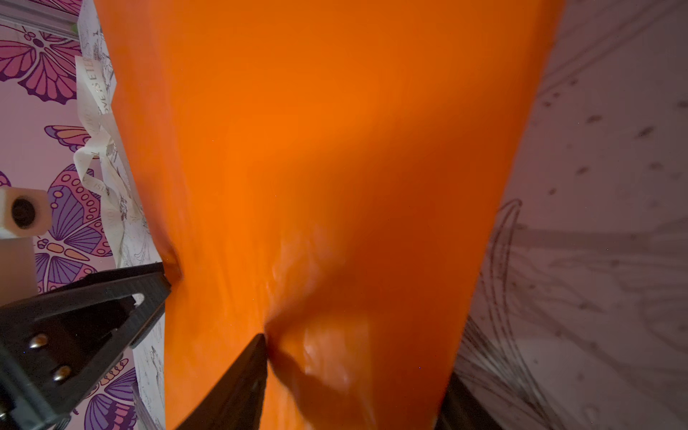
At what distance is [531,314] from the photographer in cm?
7.2

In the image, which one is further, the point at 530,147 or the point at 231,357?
the point at 231,357

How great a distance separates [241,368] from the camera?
7.5 centimetres

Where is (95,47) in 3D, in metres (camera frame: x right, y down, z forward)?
(-0.390, -0.244, 0.388)

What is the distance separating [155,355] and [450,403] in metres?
0.48

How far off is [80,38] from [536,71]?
2.295 ft

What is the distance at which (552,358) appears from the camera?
2.79 inches

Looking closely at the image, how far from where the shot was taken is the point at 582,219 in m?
0.06

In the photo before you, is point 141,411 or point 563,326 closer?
point 563,326

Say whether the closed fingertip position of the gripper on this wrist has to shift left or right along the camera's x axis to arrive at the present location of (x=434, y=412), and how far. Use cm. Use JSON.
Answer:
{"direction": "right", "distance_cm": 3.2}

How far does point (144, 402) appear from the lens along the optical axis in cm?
48.9

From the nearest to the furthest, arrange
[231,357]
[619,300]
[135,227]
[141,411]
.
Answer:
[619,300]
[231,357]
[135,227]
[141,411]

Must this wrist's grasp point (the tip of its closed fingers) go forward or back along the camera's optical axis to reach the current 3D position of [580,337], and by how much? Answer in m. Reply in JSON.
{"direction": "back", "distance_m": 0.028}

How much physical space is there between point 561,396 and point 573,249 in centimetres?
4.1

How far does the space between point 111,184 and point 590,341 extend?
1.971 ft

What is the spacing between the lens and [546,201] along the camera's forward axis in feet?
0.22

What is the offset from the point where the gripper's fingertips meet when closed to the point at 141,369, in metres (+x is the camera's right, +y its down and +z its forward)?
(-0.380, 0.241, 0.374)

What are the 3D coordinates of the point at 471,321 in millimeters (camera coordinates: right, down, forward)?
(46, 36, 84)

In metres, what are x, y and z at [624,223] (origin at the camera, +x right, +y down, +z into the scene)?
(0.070, 0.003, 0.059)

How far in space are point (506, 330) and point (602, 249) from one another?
34 millimetres

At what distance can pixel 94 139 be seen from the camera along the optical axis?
374 mm

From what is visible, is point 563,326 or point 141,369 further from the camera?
point 141,369

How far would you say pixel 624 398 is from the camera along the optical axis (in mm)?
63

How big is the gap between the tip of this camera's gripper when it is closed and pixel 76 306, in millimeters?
162

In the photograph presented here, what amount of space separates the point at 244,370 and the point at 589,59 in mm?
121

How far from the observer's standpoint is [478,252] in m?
0.08

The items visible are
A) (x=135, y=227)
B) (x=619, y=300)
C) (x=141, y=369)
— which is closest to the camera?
(x=619, y=300)
